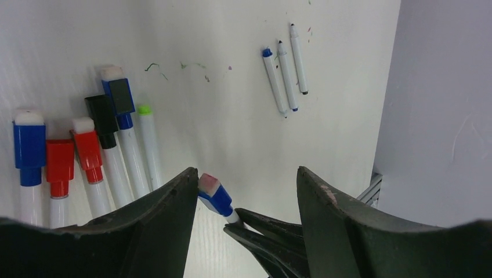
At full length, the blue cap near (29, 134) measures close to 0.034 meters.
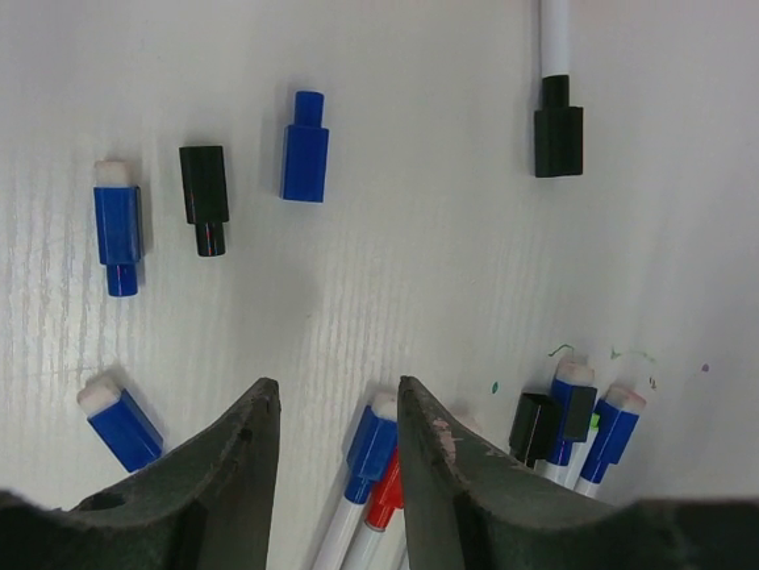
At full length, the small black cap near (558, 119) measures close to 0.033 meters.
